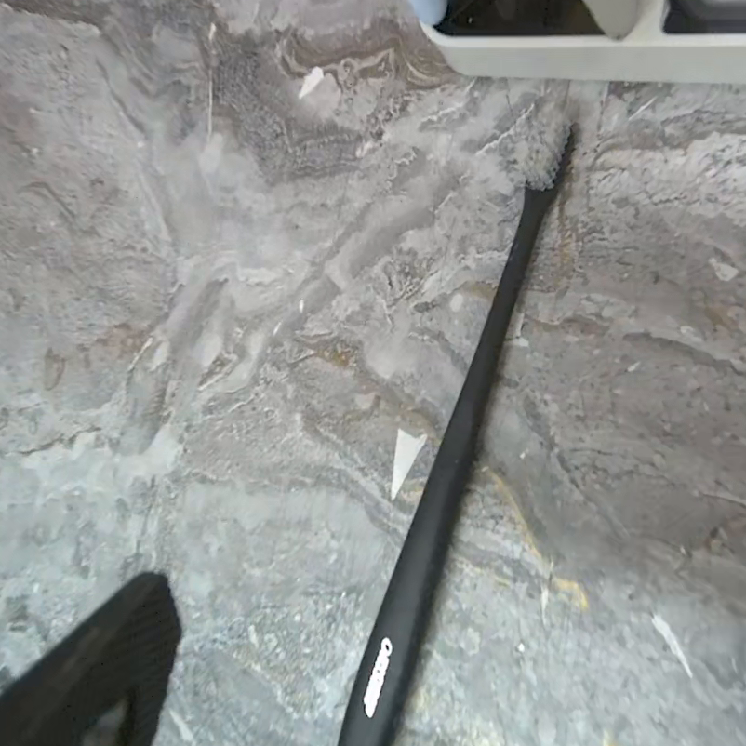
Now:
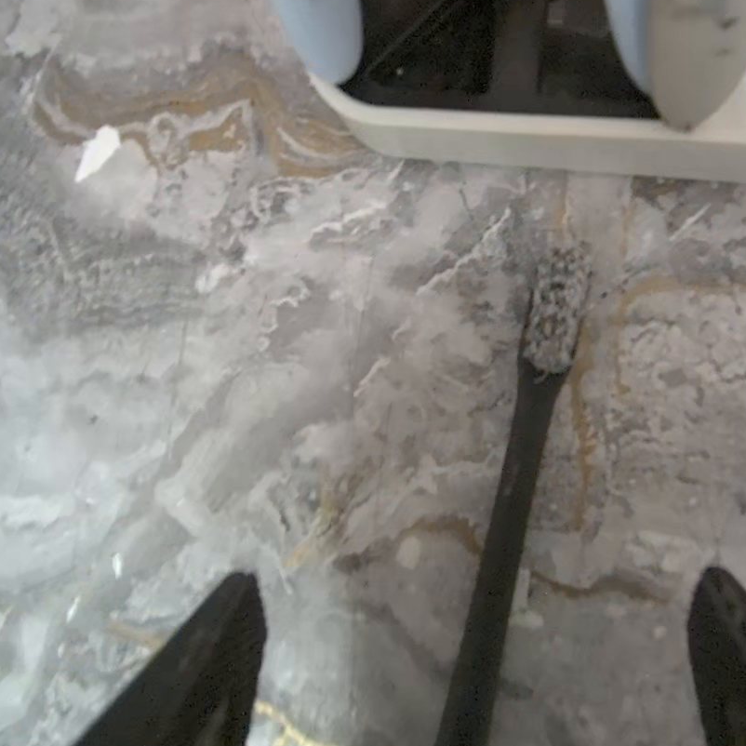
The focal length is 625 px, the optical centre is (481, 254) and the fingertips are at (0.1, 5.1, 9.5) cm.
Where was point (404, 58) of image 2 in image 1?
[473, 12]
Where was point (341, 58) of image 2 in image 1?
[434, 10]
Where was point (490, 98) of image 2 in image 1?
[515, 29]
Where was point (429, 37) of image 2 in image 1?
[489, 1]
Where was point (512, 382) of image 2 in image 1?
[522, 204]
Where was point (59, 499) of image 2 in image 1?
[275, 270]
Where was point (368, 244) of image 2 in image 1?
[451, 127]
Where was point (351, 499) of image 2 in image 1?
[427, 271]
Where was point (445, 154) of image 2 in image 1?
[497, 72]
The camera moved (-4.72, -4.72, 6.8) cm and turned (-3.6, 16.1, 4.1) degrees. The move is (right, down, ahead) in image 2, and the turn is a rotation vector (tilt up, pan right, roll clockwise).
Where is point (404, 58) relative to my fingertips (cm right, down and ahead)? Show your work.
In image 1: (473, 12)
Lens distortion: small
Without the rotation = (473, 12) rotated by (3.6, -16.1, -4.1) degrees = (269, -40)
Shift in x = 269 - 404 = -135 px
Pixels from centre = 269 - 481 = -212 px
Depth = (focal length * move right - pixels from centre * move ahead) / shift = (625 * (-4.72) - (-212) * 6.8) / (-135) = (-2950 - (-1441.6)) / (-135) = -1508.4 / (-135) = 11.2 cm
Right of the camera ≈ -1.4 cm
Down from the camera ≈ -3.3 cm
From the fingertips = (right, down, depth) - fingertips = (-1.4, -3.3, 11.2) - (0.1, 5.1, 9.5) = (-1.5, -8.4, 1.7) cm
Would closing now pinch that exact spot? no
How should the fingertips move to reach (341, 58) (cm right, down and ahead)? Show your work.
In image 1: (434, 10)
Lens distortion: small
Without the rotation = (434, 10) rotated by (3.6, -16.1, -4.1) degrees = (223, -44)
Shift in x = 223 - 341 = -118 px
Pixels from centre = 223 - 481 = -258 px
Depth = (focal length * move right - pixels from centre * move ahead) / shift = (625 * (-4.72) - (-258) * 6.8) / (-118) = (-2950 - (-1754.4)) / (-118) = -1195.6 / (-118) = 10.1 cm
Right of the camera ≈ -2.3 cm
Down from the camera ≈ -3.0 cm
From the fingertips = (right, down, depth) - fingertips = (-2.3, -3.0, 10.1) - (0.1, 5.1, 9.5) = (-2.4, -8.1, 0.6) cm
Would closing now pinch that exact spot? no
